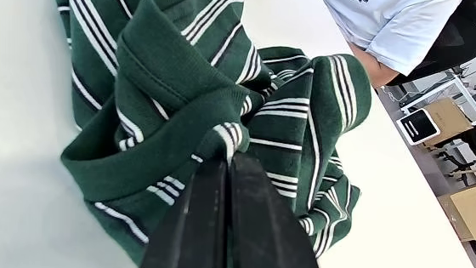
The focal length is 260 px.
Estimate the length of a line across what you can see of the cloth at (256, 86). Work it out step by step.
True size ~ 15.4 cm
Edge pixels: (72, 95), (368, 82)
Size in pixels = sqrt((368 - 72)**2 + (95 - 82)**2) = 296 px
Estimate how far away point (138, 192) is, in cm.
10.6
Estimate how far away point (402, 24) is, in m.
0.688
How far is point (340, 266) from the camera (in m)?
0.208
